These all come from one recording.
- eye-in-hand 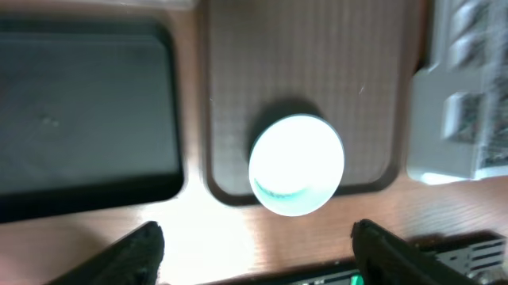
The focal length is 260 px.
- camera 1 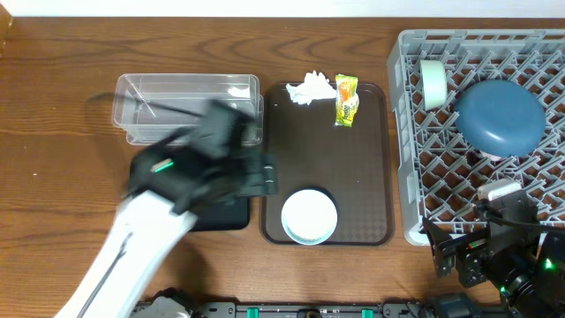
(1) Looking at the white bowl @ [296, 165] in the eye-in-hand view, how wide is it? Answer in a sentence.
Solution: I'd estimate 12.2 cm.
